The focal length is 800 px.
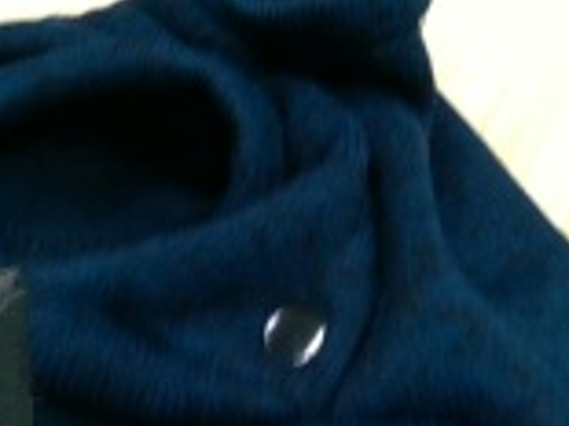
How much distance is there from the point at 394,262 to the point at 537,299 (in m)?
0.053

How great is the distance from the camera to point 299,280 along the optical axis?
0.152 m

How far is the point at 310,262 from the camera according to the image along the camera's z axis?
0.153 meters

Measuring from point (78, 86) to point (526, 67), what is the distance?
0.181 meters

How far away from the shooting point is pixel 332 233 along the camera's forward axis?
15.5cm

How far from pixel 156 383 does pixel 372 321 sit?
0.139 feet

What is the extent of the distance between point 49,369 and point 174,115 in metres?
0.073

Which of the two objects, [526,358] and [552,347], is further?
[552,347]

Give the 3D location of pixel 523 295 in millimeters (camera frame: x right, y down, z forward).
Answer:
(57, 20, 189)

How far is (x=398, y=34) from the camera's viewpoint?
184mm

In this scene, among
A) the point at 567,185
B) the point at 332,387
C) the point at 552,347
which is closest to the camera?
the point at 332,387

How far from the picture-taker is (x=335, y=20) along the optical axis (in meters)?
0.181

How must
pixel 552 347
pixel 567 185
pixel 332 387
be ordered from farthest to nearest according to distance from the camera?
pixel 567 185 > pixel 552 347 > pixel 332 387

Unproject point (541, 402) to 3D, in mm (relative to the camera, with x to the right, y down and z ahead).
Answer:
(47, 34, 144)

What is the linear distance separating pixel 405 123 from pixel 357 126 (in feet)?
0.039

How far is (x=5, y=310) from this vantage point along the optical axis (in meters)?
0.085

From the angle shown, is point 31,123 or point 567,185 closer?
point 31,123

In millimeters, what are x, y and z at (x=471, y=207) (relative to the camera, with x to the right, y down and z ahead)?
(48, -1, 208)

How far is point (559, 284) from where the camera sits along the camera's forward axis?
193 mm

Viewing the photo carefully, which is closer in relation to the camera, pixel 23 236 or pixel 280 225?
pixel 280 225

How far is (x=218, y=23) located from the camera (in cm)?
19.2

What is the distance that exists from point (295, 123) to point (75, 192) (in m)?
0.054

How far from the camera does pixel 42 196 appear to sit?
18.5cm
